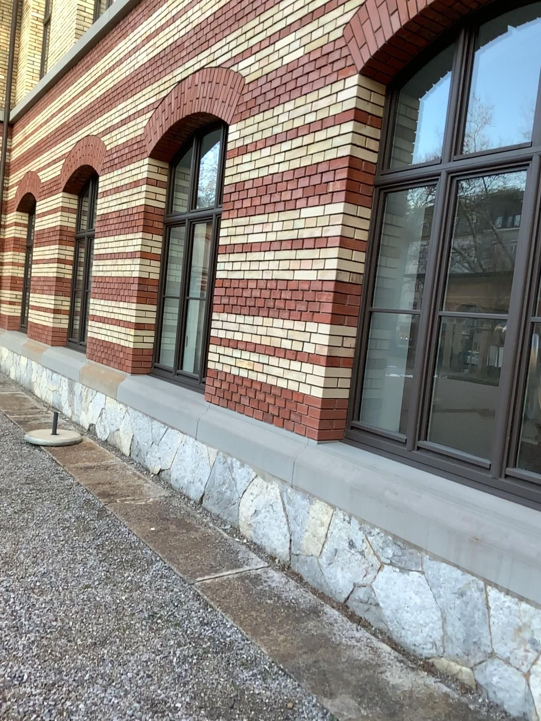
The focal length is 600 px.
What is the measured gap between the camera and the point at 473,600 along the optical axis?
2719 mm

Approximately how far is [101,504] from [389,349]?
2.57 meters

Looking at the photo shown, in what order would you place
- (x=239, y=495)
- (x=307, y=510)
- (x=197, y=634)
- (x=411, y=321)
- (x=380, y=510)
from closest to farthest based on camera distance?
(x=197, y=634)
(x=380, y=510)
(x=307, y=510)
(x=411, y=321)
(x=239, y=495)

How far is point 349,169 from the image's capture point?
12.6ft

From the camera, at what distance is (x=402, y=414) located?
12.1 ft

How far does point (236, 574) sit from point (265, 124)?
3.25 m

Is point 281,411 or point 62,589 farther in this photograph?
point 281,411

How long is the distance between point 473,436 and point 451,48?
2.31 metres

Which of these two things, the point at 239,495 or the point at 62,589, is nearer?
the point at 62,589

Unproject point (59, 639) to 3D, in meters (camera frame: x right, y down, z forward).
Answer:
(-1.00, 1.36, 2.84)

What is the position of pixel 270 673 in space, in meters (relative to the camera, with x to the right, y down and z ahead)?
(0.00, 1.47, 2.73)

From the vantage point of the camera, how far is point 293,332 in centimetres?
414

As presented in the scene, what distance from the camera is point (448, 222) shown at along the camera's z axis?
11.3 ft

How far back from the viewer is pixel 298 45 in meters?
4.23

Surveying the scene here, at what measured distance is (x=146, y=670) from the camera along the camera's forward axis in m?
2.67

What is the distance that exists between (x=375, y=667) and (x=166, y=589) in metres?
1.27

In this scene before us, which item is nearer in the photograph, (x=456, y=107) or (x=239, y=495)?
(x=456, y=107)

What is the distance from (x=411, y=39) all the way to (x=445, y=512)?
2730mm

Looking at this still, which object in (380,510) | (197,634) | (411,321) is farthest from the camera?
(411,321)

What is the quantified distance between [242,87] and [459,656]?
14.1 ft

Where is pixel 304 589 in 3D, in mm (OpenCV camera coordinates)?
(213, 1444, 3654)

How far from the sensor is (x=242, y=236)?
476cm

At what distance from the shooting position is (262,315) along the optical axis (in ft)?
14.6
